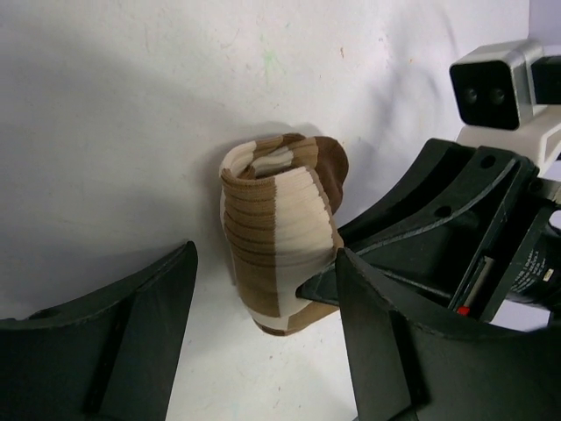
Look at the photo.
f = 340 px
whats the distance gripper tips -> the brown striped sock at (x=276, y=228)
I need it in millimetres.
15
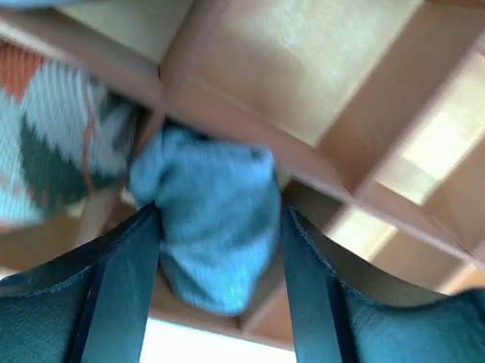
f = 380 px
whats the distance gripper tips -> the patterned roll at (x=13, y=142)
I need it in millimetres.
78
